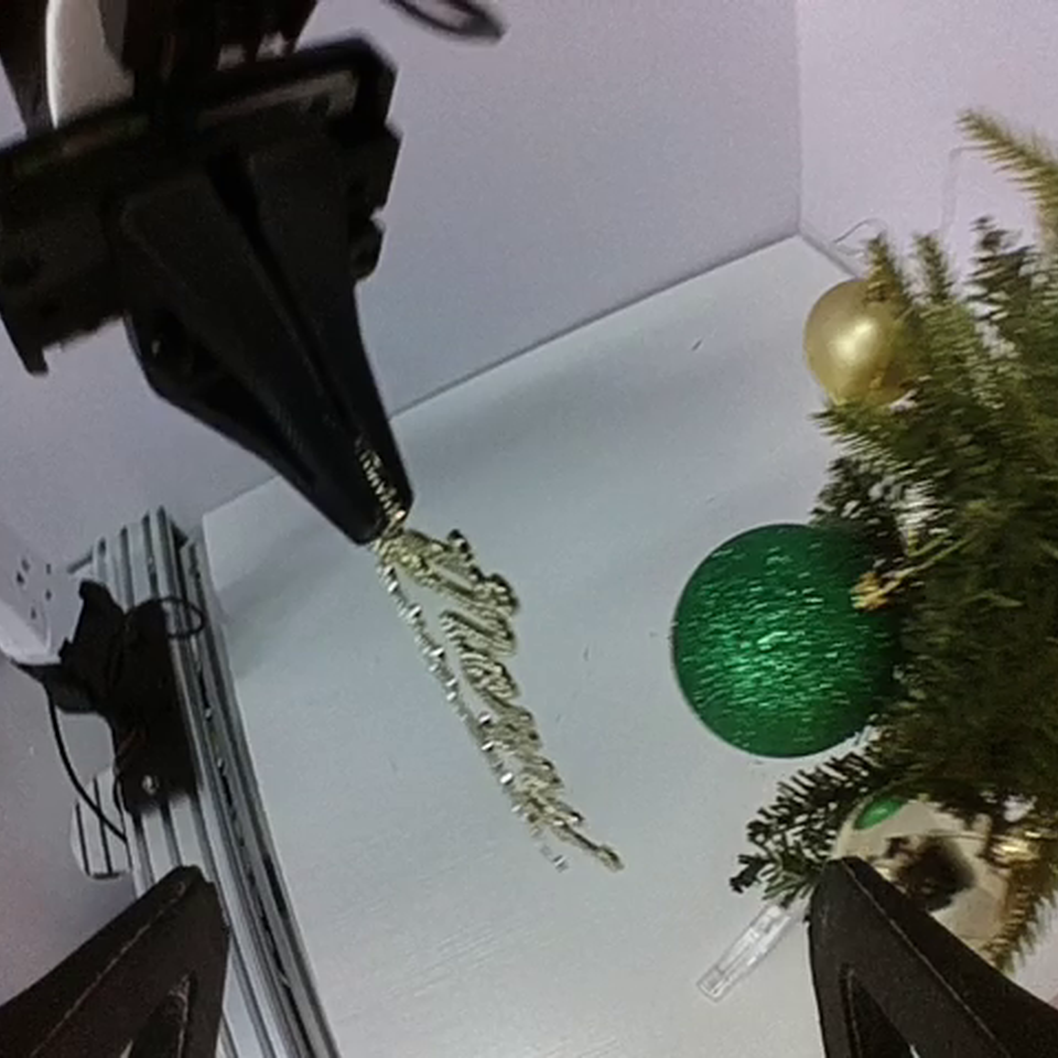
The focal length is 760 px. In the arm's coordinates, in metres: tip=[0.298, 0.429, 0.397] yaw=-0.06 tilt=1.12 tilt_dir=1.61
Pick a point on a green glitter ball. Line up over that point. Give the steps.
Green glitter ball: at (785, 666)
Where the gripper would land: (654, 995)
Error right in the picture ≈ 0.059 m
Error up in the picture ≈ 0.079 m
Picture right, in the arm's axes = (cos(yaw), sin(yaw)) = (cos(-0.06), sin(-0.06)) = (0.998, -0.060)
Picture up, in the arm's axes = (-sin(yaw), cos(yaw)) = (0.060, 0.998)
Move = error right * picture right + error up * picture up = 0.059 * (0.998, -0.060) + 0.079 * (0.060, 0.998) = (0.064, 0.075) m
New position = tip + move = (0.298, 0.429) + (0.064, 0.075) = (0.362, 0.504) m
Length of the move = sqrt(0.064^2 + 0.075^2) = 0.099 m
Lined up before the move (within 0.02 m)? 0.099 >= 0.02, so no
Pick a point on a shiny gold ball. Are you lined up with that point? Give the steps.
Shiny gold ball: at (849, 331)
Where the gripper would land: (654, 995)
Error right in the picture ≈ 0.123 m
Error up in the picture ≈ 0.223 m
Picture right, in the arm's axes = (cos(yaw), sin(yaw)) = (cos(-0.06), sin(-0.06)) = (0.998, -0.060)
Picture up, in the arm's axes = (-sin(yaw), cos(yaw)) = (0.060, 0.998)
Move = error right * picture right + error up * picture up = 0.123 * (0.998, -0.060) + 0.223 * (0.060, 0.998) = (0.136, 0.215) m
New position = tip + move = (0.298, 0.429) + (0.136, 0.215) = (0.434, 0.644) m
Length of the move = sqrt(0.136^2 + 0.215^2) = 0.254 m
Lined up (within 0.02 m)? 0.254 >= 0.02, so no
